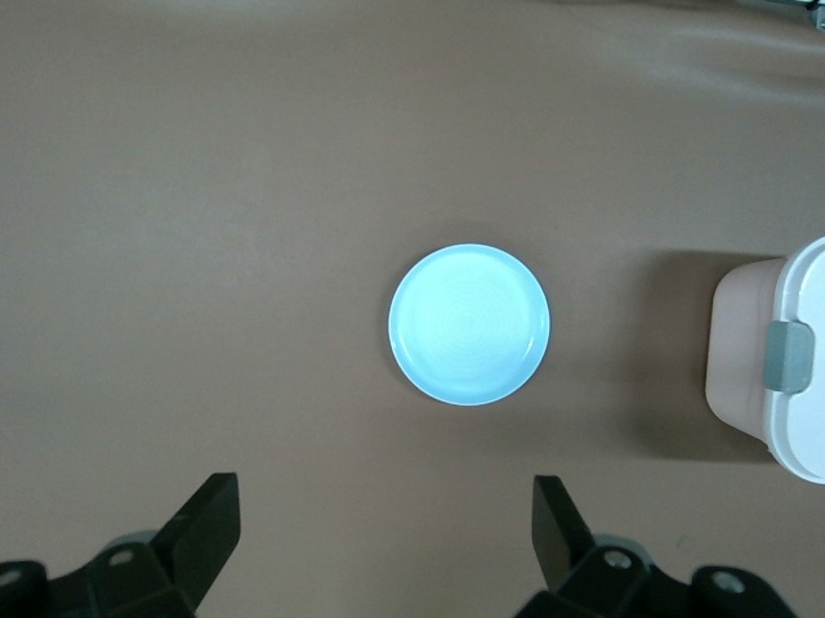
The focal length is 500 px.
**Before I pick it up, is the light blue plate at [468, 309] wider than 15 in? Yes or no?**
no

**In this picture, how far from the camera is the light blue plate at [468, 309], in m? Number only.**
0.584

